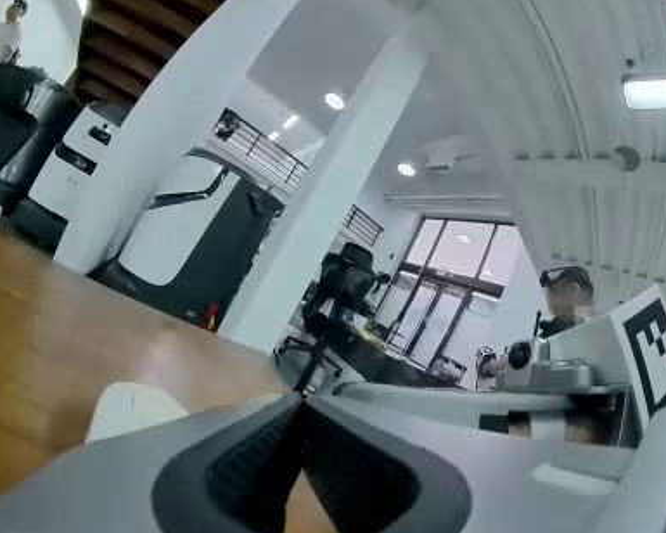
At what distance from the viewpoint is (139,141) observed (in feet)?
3.177

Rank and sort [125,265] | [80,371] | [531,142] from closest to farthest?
[80,371]
[125,265]
[531,142]

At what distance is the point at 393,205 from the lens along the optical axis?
807.4 centimetres

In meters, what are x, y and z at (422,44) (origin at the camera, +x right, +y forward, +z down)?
(0.606, 1.347, -1.403)

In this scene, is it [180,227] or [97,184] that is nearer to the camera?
[97,184]

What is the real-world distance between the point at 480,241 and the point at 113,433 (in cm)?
788.0

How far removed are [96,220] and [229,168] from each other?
0.742 metres

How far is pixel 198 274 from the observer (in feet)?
4.237

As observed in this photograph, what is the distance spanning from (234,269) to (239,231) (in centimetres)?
21.7

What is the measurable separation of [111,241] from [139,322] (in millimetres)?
1395

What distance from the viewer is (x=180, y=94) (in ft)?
3.756

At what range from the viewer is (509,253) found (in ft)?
19.778

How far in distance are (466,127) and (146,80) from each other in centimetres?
303.2

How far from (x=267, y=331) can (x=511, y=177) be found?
2486mm

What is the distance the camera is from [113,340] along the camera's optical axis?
32.8 cm

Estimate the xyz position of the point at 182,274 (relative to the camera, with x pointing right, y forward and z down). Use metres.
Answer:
(-0.801, 1.253, 0.040)

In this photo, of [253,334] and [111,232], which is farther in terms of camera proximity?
[111,232]

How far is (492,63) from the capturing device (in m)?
1.451

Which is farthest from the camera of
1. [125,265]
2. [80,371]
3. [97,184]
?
[125,265]

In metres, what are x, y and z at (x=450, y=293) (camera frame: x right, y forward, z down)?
(3.142, 6.740, 0.703)

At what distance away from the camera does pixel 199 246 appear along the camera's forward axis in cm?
128.5

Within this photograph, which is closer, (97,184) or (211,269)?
(97,184)

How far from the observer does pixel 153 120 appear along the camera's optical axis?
3.265ft
